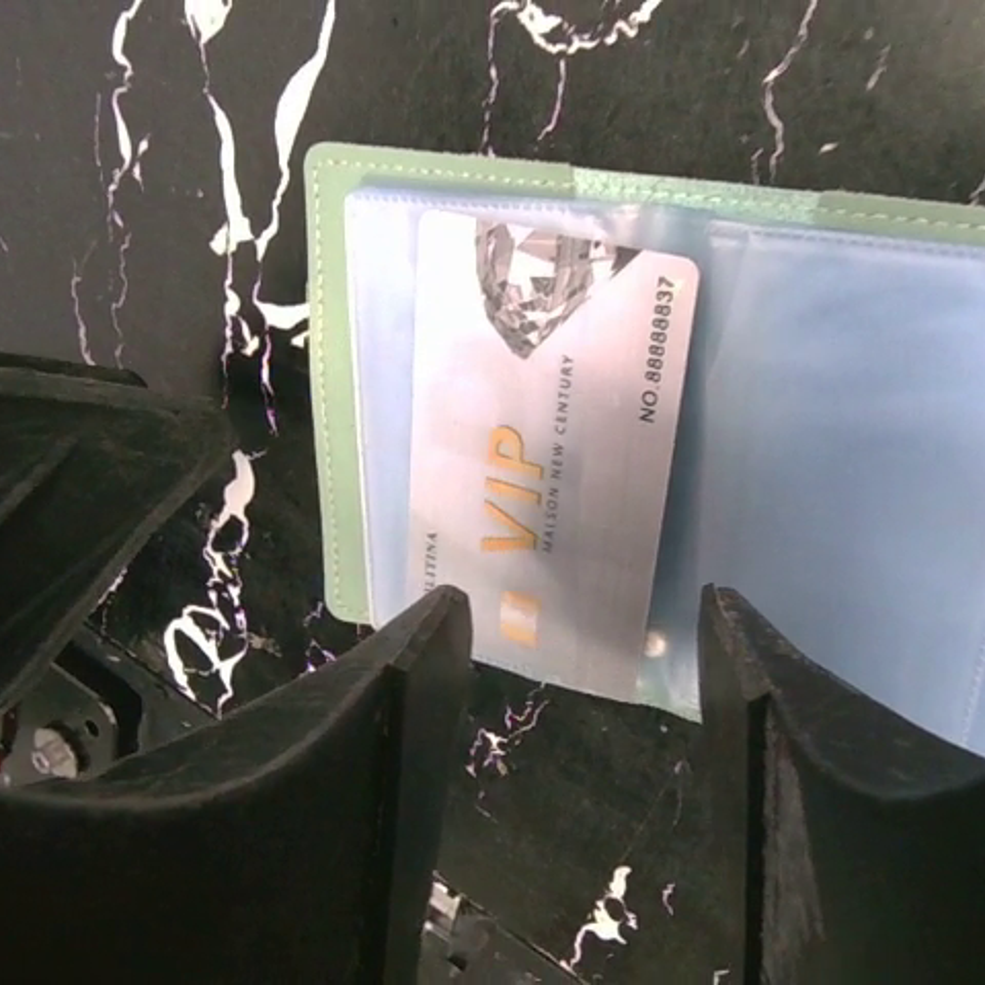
remaining stroke from fingertips to the whitish VIP card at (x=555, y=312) (centimetres): 4.2
the whitish VIP card lateral displacement relative to the gripper (centimetres; count left as positive): 0.4
